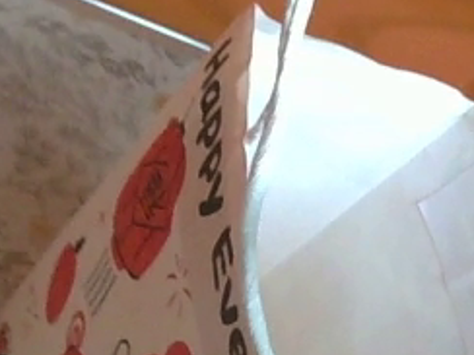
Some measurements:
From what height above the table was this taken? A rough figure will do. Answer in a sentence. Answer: It's 41 centimetres up.
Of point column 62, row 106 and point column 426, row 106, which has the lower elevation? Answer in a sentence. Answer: It's point column 62, row 106.
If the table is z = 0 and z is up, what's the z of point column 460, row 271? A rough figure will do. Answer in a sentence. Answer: Its height is 23 centimetres.
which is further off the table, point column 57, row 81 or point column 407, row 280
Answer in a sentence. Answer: Point column 407, row 280 is higher.
